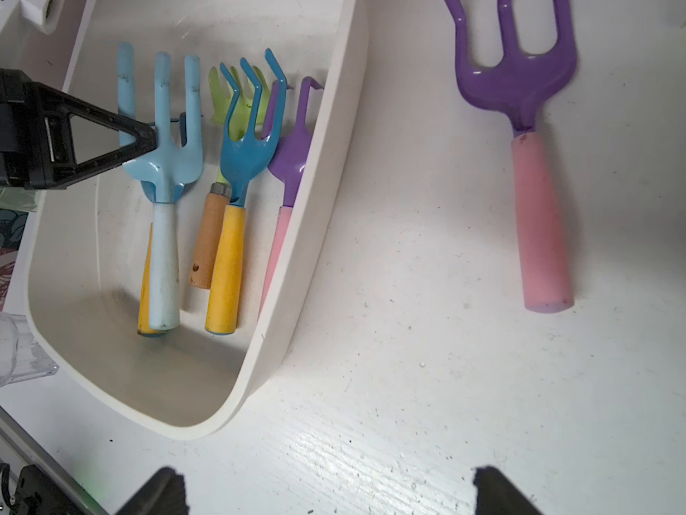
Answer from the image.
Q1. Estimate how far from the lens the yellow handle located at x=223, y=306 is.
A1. 12.1 inches

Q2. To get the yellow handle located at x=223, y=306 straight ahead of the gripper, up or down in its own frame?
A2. Down

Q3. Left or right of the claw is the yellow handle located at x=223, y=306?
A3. Left

